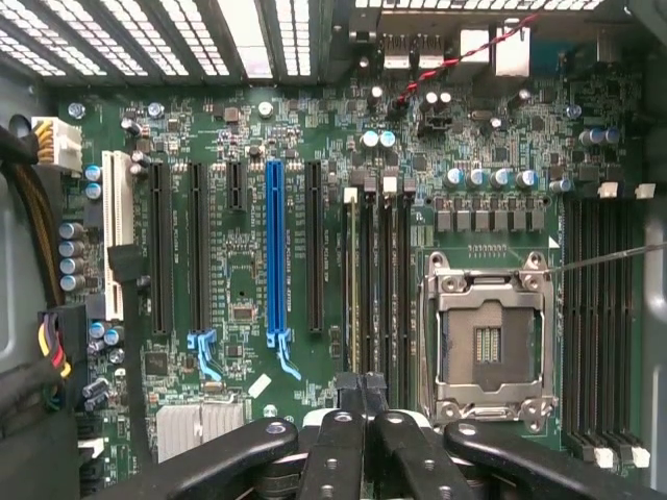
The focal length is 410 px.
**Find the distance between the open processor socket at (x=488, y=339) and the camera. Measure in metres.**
0.23 m

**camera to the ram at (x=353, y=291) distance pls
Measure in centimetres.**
23 cm

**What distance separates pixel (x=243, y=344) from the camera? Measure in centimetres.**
23 cm

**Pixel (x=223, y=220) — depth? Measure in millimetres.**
226 mm

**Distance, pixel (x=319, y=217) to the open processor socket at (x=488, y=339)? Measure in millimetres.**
117 mm

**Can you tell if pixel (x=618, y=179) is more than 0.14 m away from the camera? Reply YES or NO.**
YES

